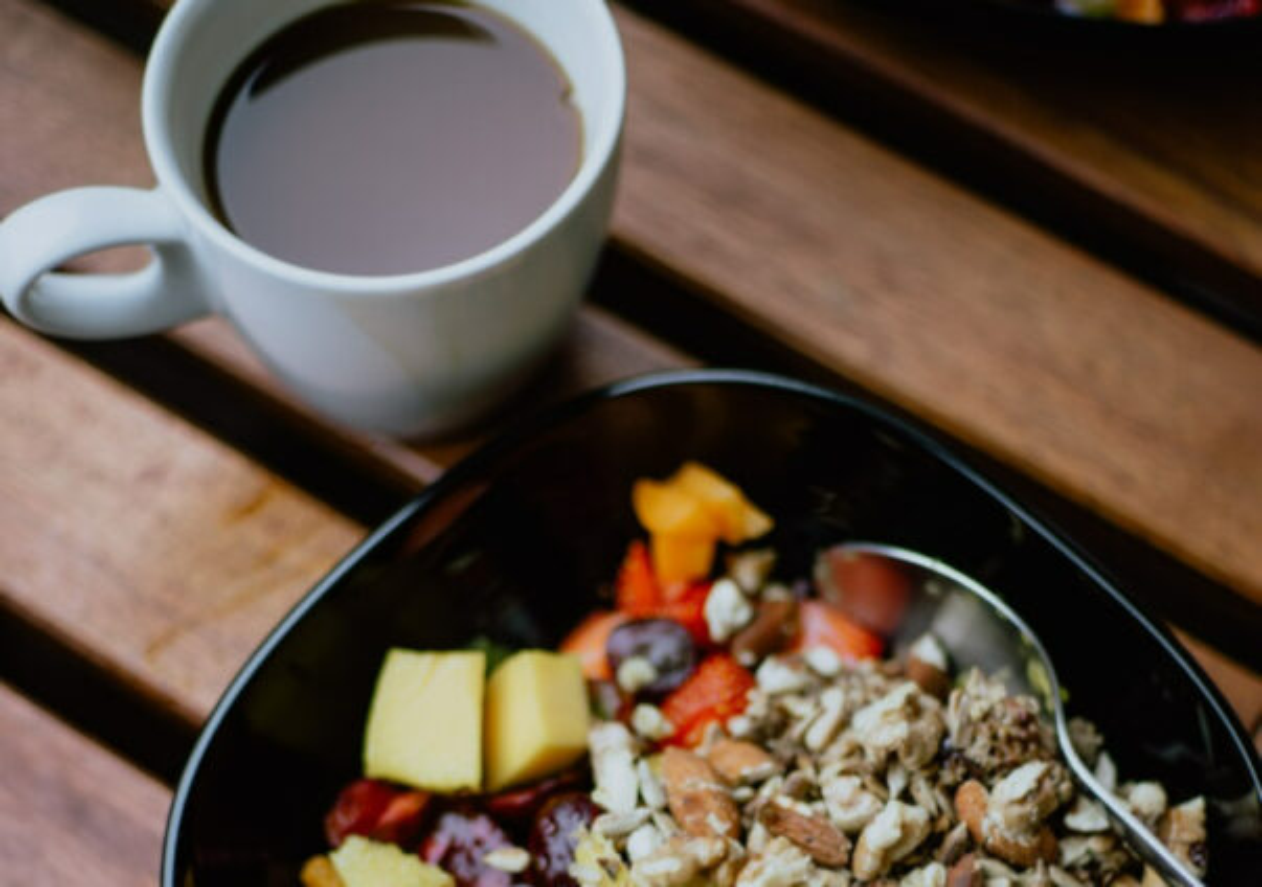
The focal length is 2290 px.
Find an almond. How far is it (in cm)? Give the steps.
Location: (697, 795)
Edge pixels: (664, 752), (731, 837)
Size in pixels = sqrt((731 - 664)^2 + (837 - 752)^2) = 108 px
Physical size ≈ 1.9 cm
Distance from the camera = focal length * physical size / size in pixels = 2290 * 1.9 / 108 = 40.3 cm
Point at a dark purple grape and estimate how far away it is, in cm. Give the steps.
Location: (656, 651)
Edge pixels: (610, 634), (695, 666)
Size in pixels = sqrt((695 - 610)^2 + (666 - 634)^2) = 91 px
Physical size ≈ 1.7 cm
Distance from the camera = focal length * physical size / size in pixels = 2290 * 1.7 / 91 = 42.8 cm
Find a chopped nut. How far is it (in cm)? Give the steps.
Location: (806, 831)
Edge pixels: (764, 806), (848, 856)
Size in pixels = sqrt((848 - 764)^2 + (856 - 806)^2) = 98 px
Physical size ≈ 1.7 cm
Distance from the camera = focal length * physical size / size in pixels = 2290 * 1.7 / 98 = 39.7 cm
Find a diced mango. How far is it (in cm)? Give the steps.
Location: (427, 720)
Edge pixels: (417, 787), (438, 653)
Size in pixels = sqrt((438 - 417)^2 + (787 - 653)^2) = 136 px
Physical size ≈ 2.4 cm
Distance from the camera = focal length * physical size / size in pixels = 2290 * 2.4 / 136 = 40.4 cm
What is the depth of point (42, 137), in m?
0.473
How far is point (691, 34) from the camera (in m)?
0.501
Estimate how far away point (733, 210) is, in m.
0.471
